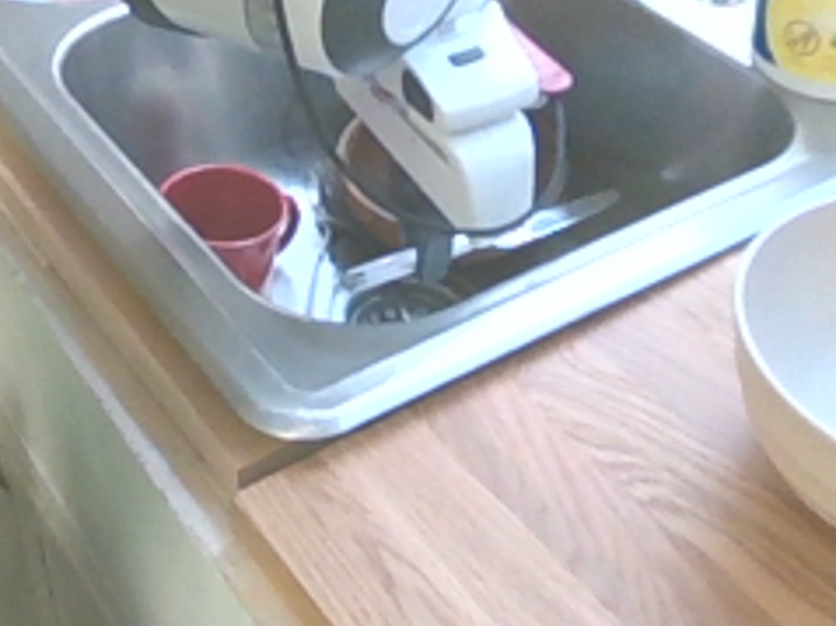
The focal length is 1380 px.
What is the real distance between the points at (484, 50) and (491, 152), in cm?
5.7
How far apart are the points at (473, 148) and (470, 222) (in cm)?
4.5
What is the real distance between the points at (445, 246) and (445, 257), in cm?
1.1
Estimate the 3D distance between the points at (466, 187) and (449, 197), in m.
0.040
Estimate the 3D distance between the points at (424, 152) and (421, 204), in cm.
6.3
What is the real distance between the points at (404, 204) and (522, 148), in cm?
15.0
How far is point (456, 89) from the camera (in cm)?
74.9
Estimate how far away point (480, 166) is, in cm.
75.8
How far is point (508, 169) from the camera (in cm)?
76.6
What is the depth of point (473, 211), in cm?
76.9
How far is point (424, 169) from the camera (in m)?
0.823
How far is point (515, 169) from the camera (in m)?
0.768
